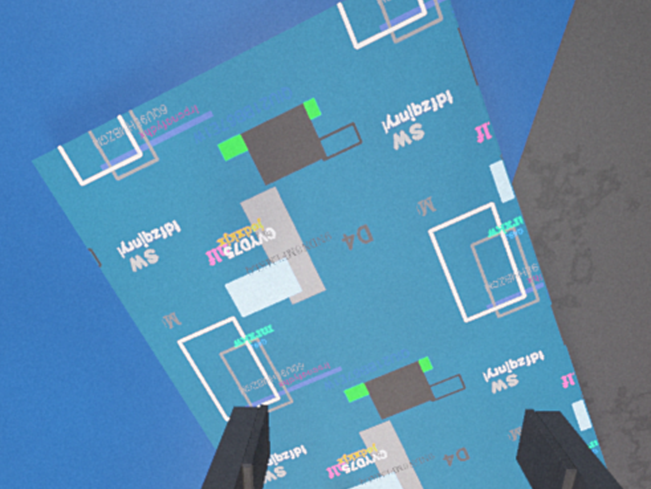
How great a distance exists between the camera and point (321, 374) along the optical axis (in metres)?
0.146

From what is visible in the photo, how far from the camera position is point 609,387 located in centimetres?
15.6

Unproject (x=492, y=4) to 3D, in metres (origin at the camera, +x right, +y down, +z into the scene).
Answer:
(0.055, -0.078, 0.129)

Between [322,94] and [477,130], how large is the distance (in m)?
0.052

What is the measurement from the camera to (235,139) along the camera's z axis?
5.10 inches

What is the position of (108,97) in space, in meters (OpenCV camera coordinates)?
(-0.074, -0.050, 0.138)

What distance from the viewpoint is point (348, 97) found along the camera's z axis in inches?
4.96

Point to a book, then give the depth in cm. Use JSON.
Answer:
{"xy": [337, 273], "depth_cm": 13.8}

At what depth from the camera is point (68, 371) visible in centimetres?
16.0

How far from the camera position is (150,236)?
137 millimetres

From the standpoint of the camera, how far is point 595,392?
15.7 centimetres

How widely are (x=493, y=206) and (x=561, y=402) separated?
0.084 m

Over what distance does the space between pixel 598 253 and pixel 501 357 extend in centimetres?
5.5

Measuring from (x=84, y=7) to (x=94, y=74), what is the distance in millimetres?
20

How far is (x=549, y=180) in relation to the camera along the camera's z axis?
140 millimetres
